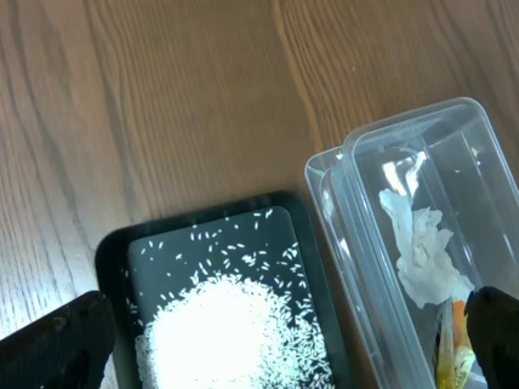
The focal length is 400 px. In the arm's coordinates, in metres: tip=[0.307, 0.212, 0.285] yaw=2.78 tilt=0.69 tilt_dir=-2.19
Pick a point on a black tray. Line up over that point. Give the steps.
Black tray: pixel (127, 268)
Going straight down, the gripper lands at: (223, 267)
Offset right in the image ≈ -0.087 m
Offset up in the image ≈ -0.001 m
Image right, in the arm's axes = (cos(yaw), sin(yaw)) = (cos(2.78), sin(2.78)) = (-0.935, 0.354)
Image up, in the arm's axes = (-sin(yaw), cos(yaw)) = (-0.354, -0.935)
Move = offset right × image right + offset up × image up = -0.087 × (-0.935, 0.354) + (-0.001) × (-0.354, -0.935) = (0.082, -0.030) m
New position = tip + move = (0.307, 0.212) + (0.082, -0.030) = (0.389, 0.182) m
Distance to move = √(0.082² + (-0.030)²) = 0.087 m
Lined up to begin with (within 0.02 m)? 0.087 ≥ 0.02, so no
